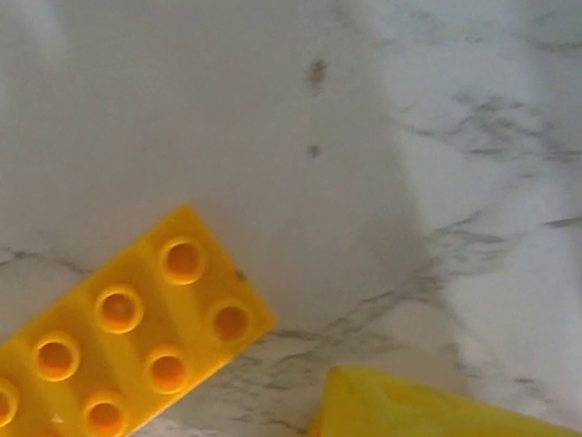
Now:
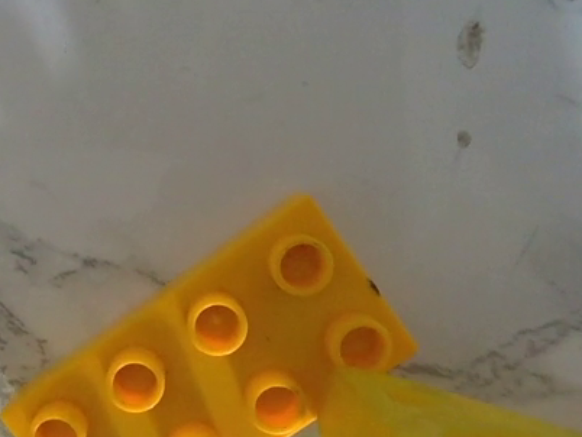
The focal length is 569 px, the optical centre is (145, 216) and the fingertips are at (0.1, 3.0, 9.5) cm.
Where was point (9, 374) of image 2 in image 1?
out of view
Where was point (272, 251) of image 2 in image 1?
[161, 249]
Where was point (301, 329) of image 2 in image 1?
[184, 310]
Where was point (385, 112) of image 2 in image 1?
[251, 132]
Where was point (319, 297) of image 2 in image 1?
[196, 284]
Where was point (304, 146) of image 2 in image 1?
[188, 163]
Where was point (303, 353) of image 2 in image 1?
[186, 329]
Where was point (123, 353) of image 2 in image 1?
[45, 335]
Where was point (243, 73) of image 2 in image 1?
[140, 104]
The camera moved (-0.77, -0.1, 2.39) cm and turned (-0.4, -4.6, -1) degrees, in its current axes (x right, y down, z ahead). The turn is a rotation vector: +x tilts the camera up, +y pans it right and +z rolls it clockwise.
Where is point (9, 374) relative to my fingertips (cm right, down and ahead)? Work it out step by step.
Same point in image 1: out of view, so can't triangulate
Estimated depth ≈ 10.5 cm
Right of the camera = (x − centre x) × depth ÷ focal length = (9 − 145) × 10.5 ÷ 569 = -2.5 cm
Down from the camera = (y − centre y) × depth ÷ focal length = (374 − 216) × 10.5 ÷ 569 = 2.9 cm
Offset = (right, down, depth) − fingertips = (-2.5, 2.9, 10.5) − (0.1, 3.0, 9.5) = (-2.6, -0.1, 1.0) cm
Between the fingers? maybe
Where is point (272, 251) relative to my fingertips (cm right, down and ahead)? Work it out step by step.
Same point in image 1: (161, 249)
Lens distortion: small
Without the rotation = (161, 249) rotated by (0.4, 4.6, 1) degrees = (206, 246)
Disparity in x = 206 − 272 = -66 px
Pixels from centre = 206 − 145 = 61 px
Depth = (focal length × move right − pixels from centre × move ahead) ÷ disparity = (569 × (-0.77) − 61 × 2.39) ÷ (-66) = (-438.13 − 145.79) ÷ (-66) = -583.92 ÷ (-66) = 8.8 cm
Right of the camera = (x − centre x) × depth ÷ focal length = (272 − 145) × 8.8 ÷ 569 = 2.0 cm
Down from the camera = (y − centre y) × depth ÷ focal length = (251 − 216) × 8.8 ÷ 569 = 0.5 cm
Offset = (right, down, depth) − fingertips = (2.0, 0.5, 8.8) − (0.1, 3.0, 9.5) = (1.9, -2.5, -0.7) cm
Between the fingers? no
